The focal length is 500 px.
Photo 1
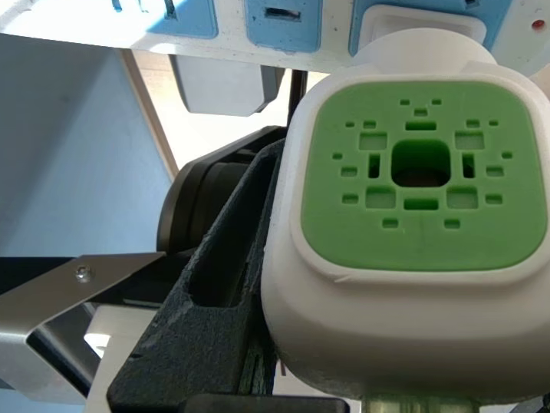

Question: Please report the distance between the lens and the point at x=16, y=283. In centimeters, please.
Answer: 36.5 cm

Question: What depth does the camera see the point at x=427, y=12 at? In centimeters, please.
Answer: 11.6 cm

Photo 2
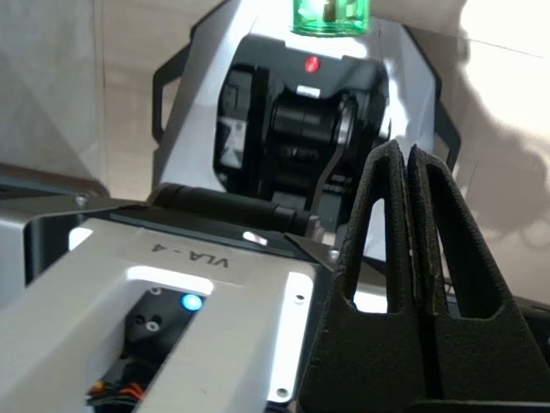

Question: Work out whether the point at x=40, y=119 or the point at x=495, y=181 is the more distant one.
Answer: the point at x=40, y=119

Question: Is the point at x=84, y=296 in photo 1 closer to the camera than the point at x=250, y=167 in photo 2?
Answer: yes

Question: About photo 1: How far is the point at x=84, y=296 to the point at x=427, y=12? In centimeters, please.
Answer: 30.5 cm

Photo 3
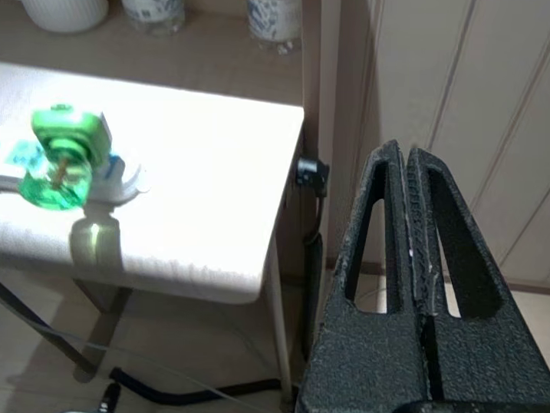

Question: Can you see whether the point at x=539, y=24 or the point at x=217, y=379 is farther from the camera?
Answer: the point at x=217, y=379

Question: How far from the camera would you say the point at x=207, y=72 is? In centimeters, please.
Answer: 61.3 cm

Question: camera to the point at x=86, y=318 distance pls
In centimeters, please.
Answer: 123.6 cm

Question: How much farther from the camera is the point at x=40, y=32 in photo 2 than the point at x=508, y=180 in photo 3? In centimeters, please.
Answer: 52.6 cm

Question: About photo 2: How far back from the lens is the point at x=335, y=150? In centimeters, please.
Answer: 98.5 cm

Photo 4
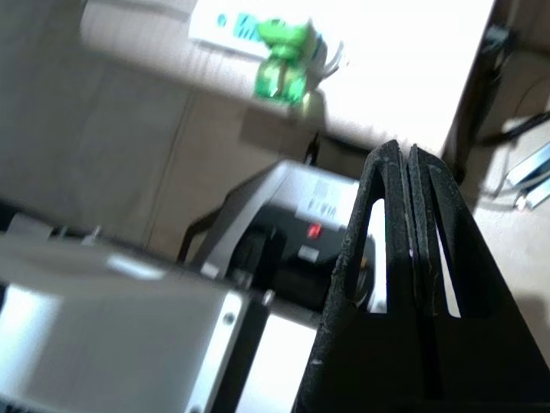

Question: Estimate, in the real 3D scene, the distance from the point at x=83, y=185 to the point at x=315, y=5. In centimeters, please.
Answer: 122.4 cm

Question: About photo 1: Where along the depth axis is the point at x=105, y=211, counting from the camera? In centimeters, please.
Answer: 127.5 cm

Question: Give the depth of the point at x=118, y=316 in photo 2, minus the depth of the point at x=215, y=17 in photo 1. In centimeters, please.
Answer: 24.3 cm

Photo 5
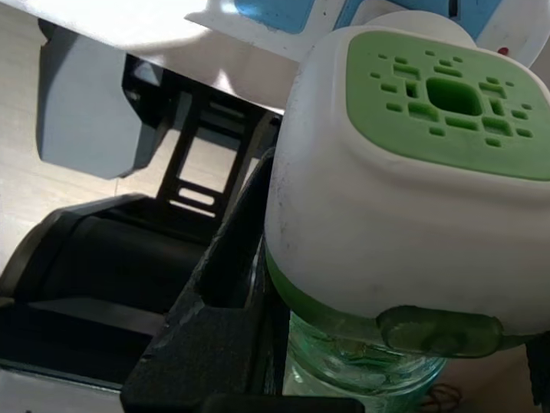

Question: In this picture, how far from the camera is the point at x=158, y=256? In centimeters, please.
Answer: 42.3 cm

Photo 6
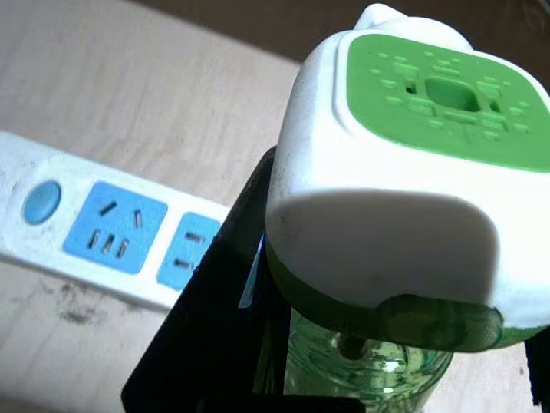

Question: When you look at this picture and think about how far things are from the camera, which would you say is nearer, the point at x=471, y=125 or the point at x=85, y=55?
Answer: the point at x=471, y=125

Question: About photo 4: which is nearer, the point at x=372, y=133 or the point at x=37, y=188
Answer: the point at x=372, y=133

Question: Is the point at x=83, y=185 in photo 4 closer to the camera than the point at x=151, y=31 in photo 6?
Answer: no

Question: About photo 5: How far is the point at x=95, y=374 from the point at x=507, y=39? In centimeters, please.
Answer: 29.0 cm

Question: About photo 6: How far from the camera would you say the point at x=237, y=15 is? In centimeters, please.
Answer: 31.6 cm

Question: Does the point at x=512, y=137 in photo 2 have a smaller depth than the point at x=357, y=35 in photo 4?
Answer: no

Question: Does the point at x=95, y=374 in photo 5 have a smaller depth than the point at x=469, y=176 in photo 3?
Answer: yes

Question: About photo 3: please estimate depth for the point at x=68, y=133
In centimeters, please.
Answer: 43.1 cm

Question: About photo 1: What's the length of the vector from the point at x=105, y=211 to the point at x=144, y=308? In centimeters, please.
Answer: 98.1 cm

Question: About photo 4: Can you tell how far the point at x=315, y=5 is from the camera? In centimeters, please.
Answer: 56.4 cm

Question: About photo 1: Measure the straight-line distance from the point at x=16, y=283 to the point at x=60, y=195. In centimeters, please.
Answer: 78.9 cm

